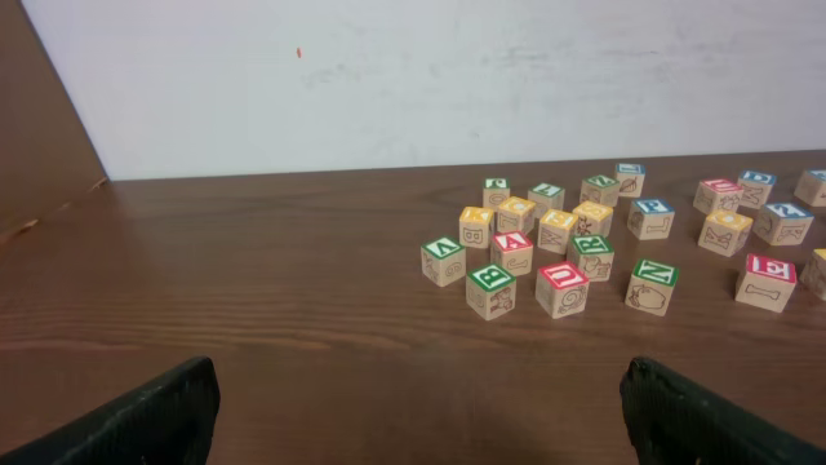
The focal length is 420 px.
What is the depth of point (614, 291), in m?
0.357
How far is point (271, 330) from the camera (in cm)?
34.6
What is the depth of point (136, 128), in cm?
61.4
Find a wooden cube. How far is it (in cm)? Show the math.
Pixel: (492, 283)
Endpoints: (491, 264), (491, 319)
Span in pixels = 319 - 264 = 55 px
True span ≈ 4.5 cm
Depth = focal length * true span / span in pixels = 420 * 4.5 / 55 = 34.4 cm
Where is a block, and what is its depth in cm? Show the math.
Pixel: (563, 283)
Endpoints: (535, 296), (589, 283)
Span in pixels = sqrt((589 - 535)^2 + (296 - 283)^2) = 56 px
True span ≈ 4.3 cm
Depth = focal length * true span / span in pixels = 420 * 4.3 / 56 = 32.2 cm
